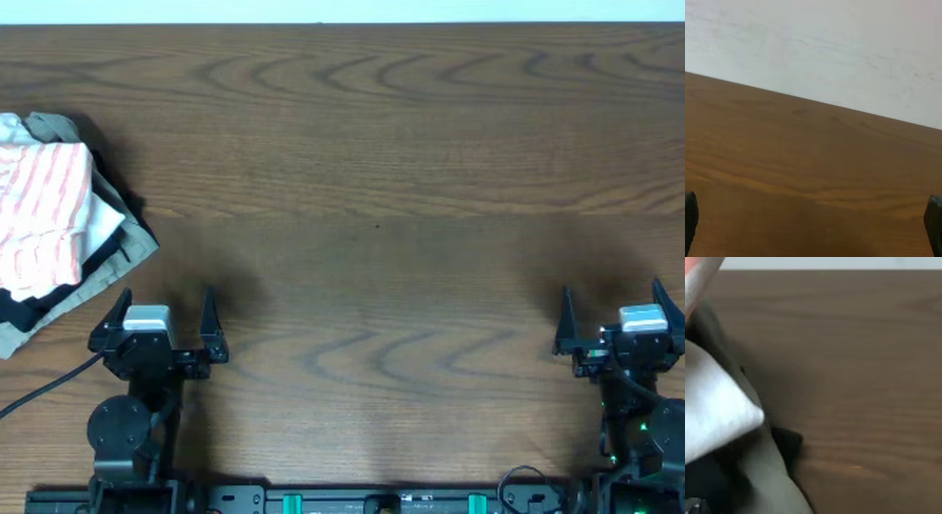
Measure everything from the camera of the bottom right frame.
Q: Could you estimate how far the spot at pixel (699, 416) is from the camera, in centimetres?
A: 24.6 centimetres from the camera.
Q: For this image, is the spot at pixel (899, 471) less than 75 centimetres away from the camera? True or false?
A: true
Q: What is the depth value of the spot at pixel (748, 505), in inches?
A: 11.4 inches or so.
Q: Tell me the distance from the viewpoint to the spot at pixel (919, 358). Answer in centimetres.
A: Approximately 43.2 centimetres.
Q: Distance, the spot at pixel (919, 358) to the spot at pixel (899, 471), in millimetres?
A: About 138 millimetres apart.
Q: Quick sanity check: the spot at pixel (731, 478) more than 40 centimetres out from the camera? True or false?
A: false
